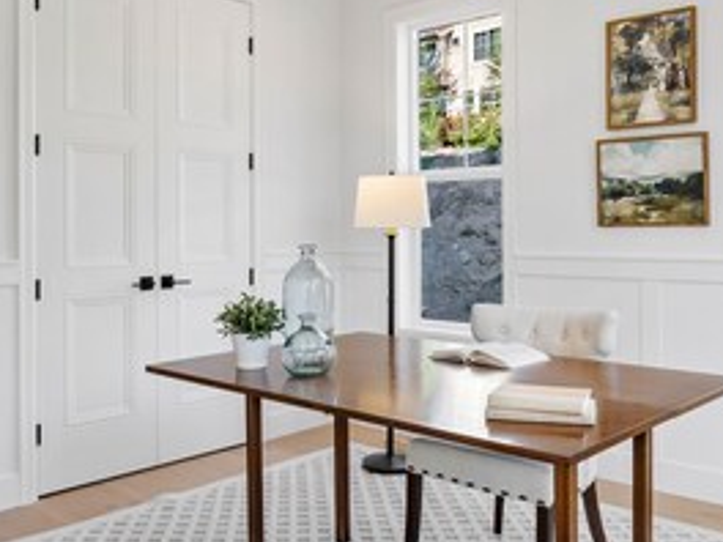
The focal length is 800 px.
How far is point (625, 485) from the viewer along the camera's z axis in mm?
3527

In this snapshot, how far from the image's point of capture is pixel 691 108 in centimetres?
325

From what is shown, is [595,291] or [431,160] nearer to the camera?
[595,291]

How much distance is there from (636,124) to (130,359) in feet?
8.26

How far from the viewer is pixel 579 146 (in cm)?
361

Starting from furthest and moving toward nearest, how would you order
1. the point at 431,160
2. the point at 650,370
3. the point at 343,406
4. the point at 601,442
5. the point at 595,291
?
1. the point at 431,160
2. the point at 595,291
3. the point at 650,370
4. the point at 343,406
5. the point at 601,442

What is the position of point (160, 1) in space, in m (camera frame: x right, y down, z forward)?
(-0.97, -1.30, 3.80)

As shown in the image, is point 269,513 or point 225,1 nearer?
point 269,513

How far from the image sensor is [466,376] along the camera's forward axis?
232 centimetres

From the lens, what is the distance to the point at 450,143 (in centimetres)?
428

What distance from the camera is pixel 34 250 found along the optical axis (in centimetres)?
337

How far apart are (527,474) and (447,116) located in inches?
102

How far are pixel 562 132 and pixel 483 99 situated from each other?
0.58 m

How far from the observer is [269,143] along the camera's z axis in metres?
4.36

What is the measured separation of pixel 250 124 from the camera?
4.24 metres

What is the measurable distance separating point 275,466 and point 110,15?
223cm

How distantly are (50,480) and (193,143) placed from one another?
169 cm

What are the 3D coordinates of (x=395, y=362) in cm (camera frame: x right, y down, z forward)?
(11, 28, 253)

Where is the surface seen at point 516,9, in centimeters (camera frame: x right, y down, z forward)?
(75, -127, 380)

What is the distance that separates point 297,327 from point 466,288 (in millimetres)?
1921

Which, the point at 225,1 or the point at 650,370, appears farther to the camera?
the point at 225,1

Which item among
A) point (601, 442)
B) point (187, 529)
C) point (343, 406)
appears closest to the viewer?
point (601, 442)

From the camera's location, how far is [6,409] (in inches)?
131
